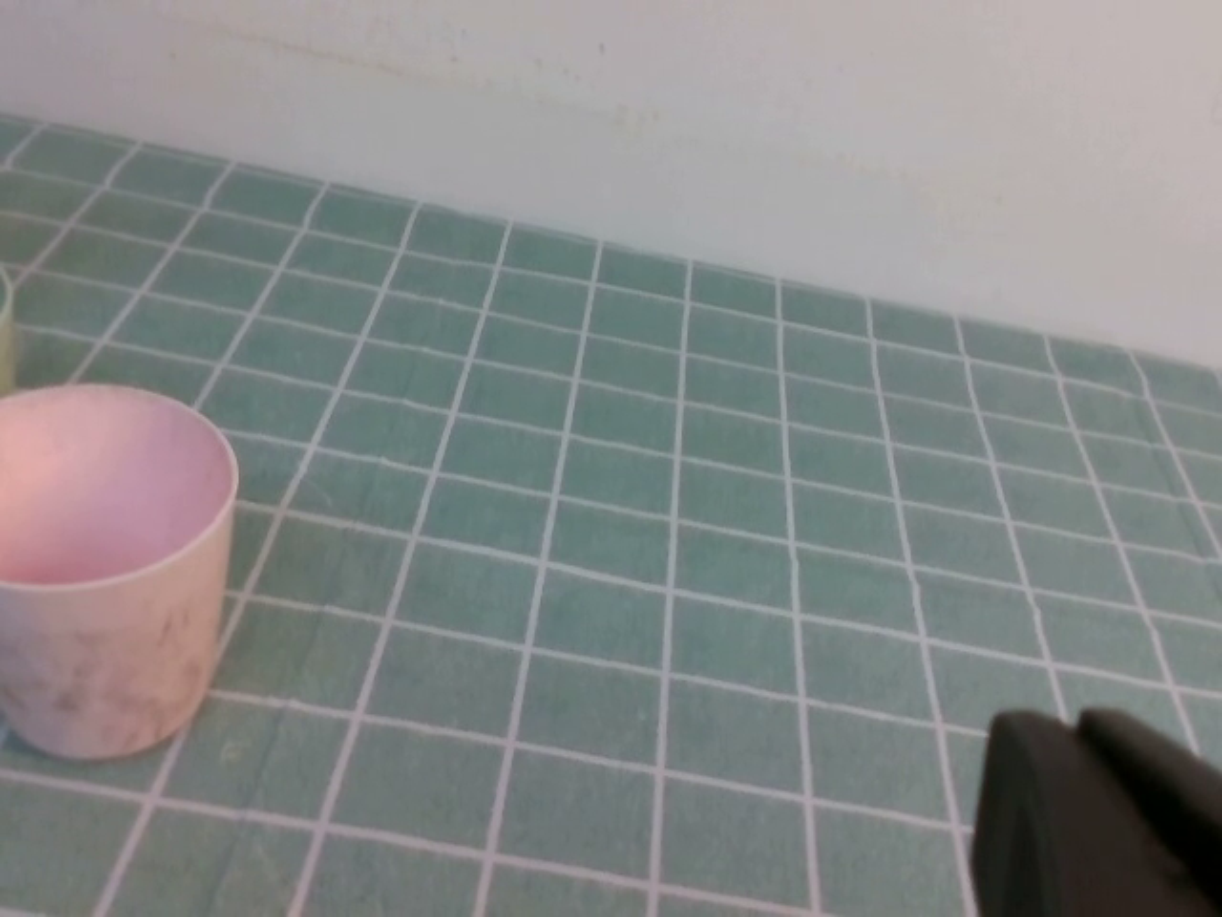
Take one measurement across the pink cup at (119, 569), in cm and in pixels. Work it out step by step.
Physical size ≈ 9.5 cm
Endpoints: (119, 388), (119, 755)
Size in pixels = 755 - 388 = 367 px
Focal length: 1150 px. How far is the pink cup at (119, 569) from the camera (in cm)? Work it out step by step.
Depth = focal length * physical size / size in pixels = 1150 * 9.5 / 367 = 29.8 cm
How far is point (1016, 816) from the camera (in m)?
0.10
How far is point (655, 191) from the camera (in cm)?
54.4
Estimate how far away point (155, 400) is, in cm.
30.4
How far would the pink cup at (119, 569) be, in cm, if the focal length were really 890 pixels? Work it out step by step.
Depth = focal length * physical size / size in pixels = 890 * 9.5 / 367 = 23.0 cm
